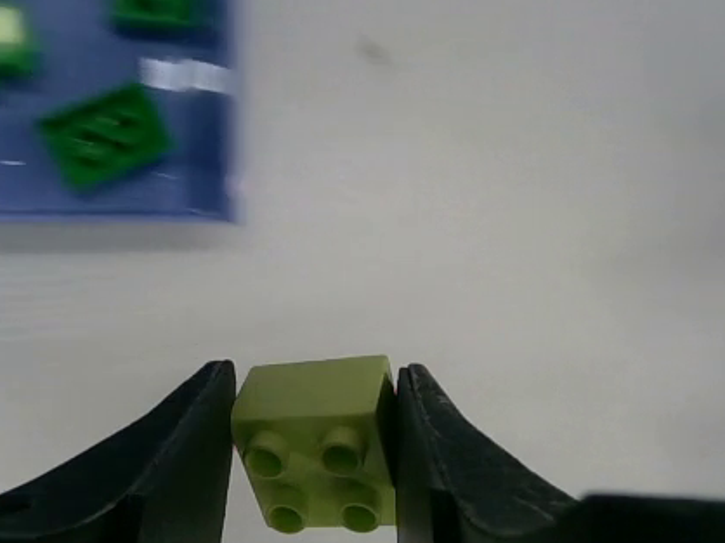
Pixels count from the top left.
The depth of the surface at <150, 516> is 3.1 inches.
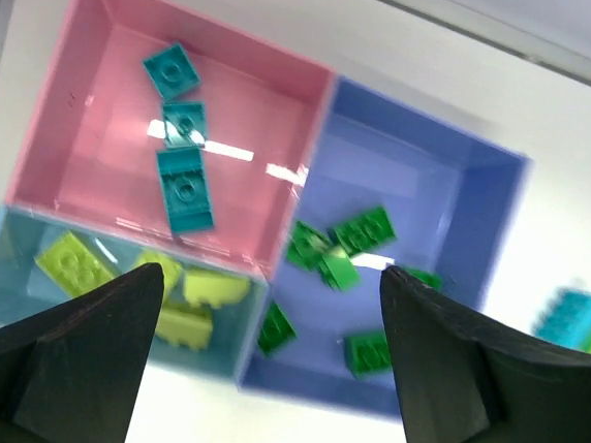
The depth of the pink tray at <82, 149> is 11.7 inches.
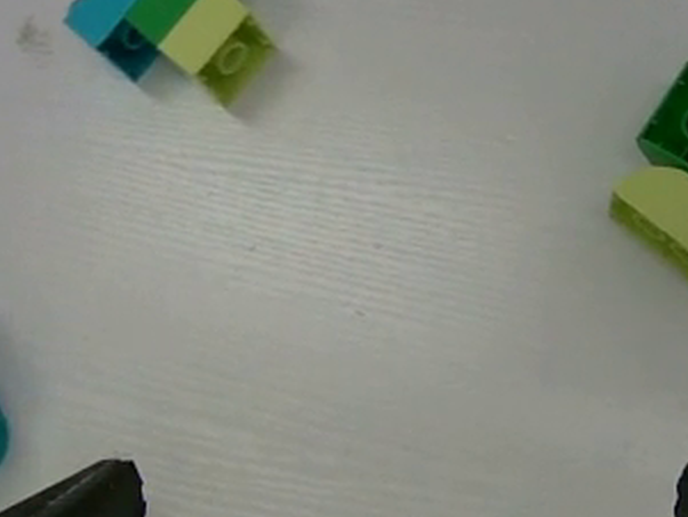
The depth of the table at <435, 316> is 12.6 inches.
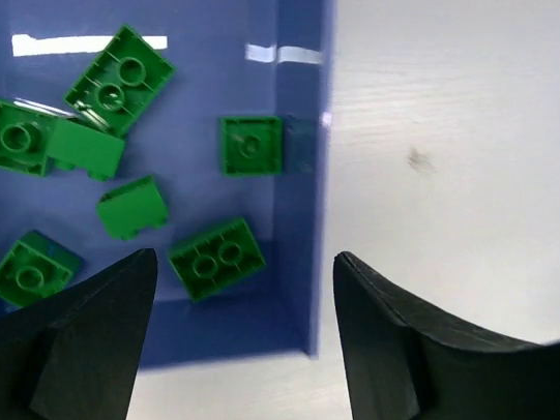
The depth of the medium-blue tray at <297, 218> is 8.1 inches.
